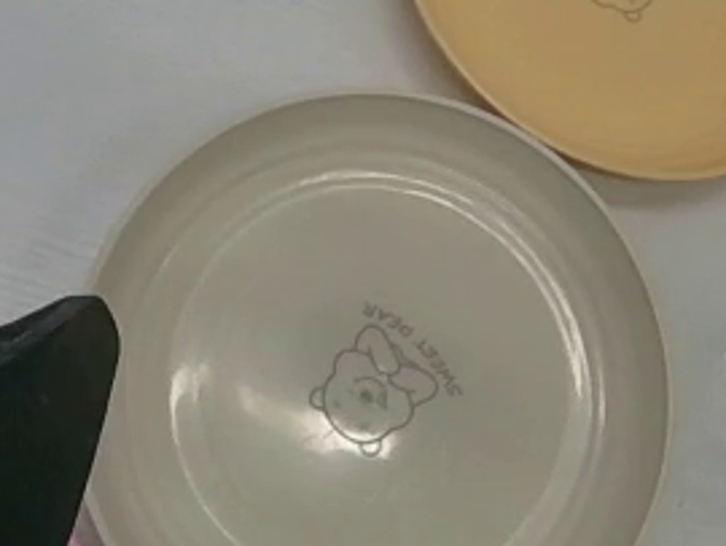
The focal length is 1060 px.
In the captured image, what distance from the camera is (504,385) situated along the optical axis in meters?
0.370

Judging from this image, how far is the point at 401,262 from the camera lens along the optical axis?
37.4cm

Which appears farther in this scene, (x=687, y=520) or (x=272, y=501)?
(x=687, y=520)

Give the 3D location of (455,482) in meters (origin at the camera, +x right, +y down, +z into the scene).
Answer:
(0.032, 0.070, 0.358)

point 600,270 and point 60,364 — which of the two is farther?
point 600,270

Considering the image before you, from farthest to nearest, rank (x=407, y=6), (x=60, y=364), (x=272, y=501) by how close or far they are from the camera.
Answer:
(x=407, y=6) > (x=272, y=501) > (x=60, y=364)

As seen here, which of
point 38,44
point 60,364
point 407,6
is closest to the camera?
point 60,364

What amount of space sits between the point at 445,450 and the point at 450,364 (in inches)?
1.16

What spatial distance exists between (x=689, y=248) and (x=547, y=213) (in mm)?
63

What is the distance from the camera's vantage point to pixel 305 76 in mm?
386

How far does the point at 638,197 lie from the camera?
15.73 inches

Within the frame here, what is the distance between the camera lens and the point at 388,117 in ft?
1.209

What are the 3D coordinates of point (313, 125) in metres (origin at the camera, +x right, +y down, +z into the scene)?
(-0.017, -0.051, 0.364)

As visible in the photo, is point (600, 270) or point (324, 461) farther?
point (600, 270)

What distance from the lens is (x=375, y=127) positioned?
0.370 meters

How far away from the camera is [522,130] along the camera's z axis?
0.375 meters

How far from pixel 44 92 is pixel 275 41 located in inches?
3.25

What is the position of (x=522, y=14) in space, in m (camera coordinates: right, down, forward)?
(0.064, -0.102, 0.408)

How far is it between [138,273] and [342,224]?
0.072 metres

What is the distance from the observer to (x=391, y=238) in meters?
0.375

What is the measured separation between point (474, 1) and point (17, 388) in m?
0.316

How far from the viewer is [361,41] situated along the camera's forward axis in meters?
0.393

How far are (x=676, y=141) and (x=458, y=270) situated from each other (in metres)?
0.106
